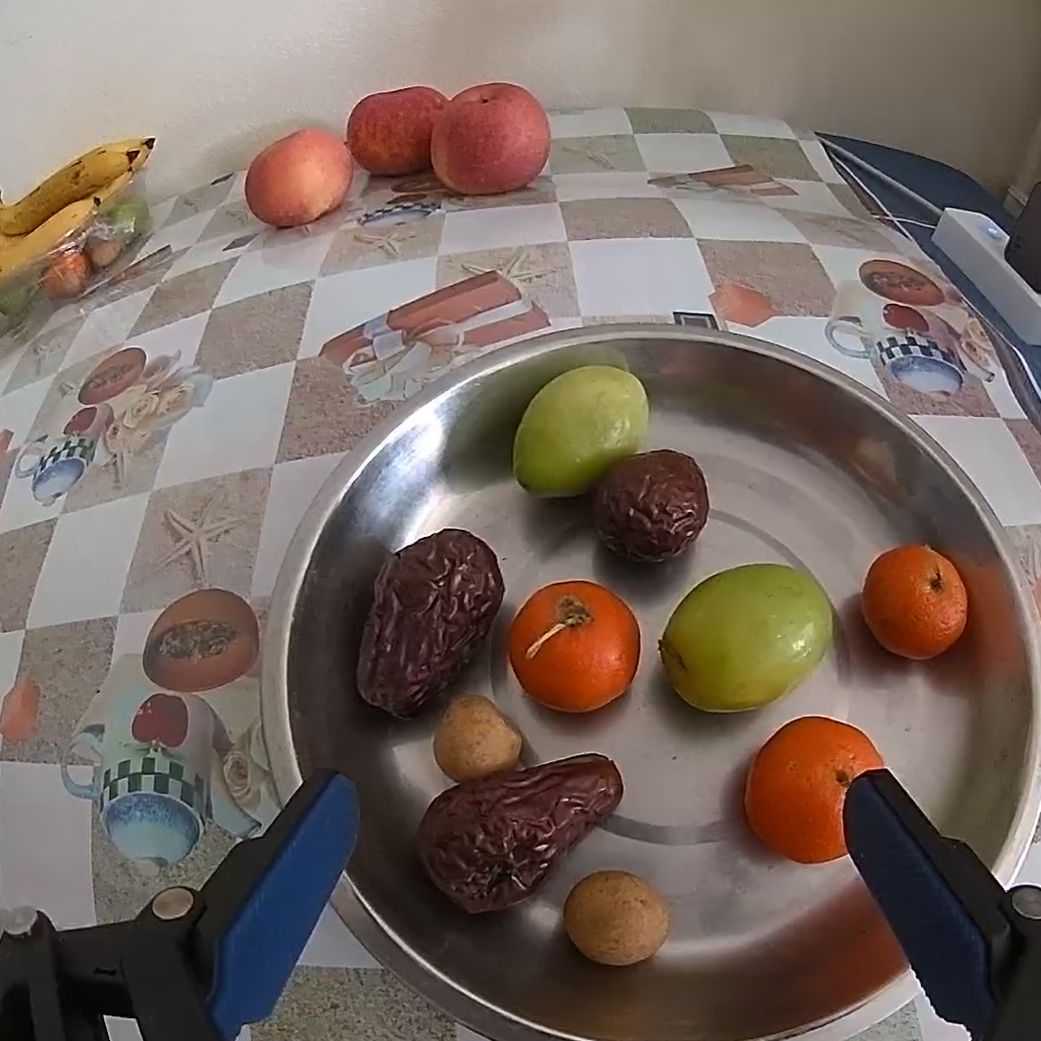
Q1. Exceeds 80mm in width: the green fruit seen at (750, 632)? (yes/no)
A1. no

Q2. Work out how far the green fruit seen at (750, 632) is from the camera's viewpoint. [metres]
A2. 0.150m

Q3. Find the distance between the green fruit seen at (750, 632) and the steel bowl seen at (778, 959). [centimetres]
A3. 8.9cm

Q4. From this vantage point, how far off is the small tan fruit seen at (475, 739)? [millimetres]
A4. 146mm

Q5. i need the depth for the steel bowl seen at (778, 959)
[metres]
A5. 0.137m

